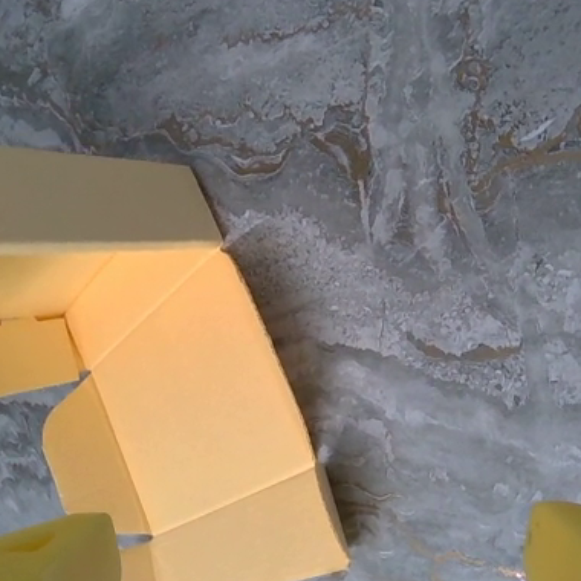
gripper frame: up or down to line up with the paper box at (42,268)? down
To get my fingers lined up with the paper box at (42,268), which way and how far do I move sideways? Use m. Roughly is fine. 0.13 m left
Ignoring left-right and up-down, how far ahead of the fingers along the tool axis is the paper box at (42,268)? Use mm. 193 mm
